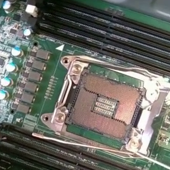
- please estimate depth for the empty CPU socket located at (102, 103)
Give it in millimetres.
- 208 millimetres
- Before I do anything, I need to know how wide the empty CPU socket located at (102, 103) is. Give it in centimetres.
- 5.9 centimetres
